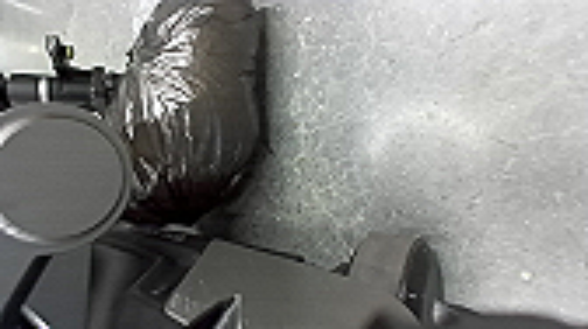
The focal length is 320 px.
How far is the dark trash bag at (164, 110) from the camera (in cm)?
42.0
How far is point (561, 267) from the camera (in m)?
0.308
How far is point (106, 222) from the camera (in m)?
0.275
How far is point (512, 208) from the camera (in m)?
0.329
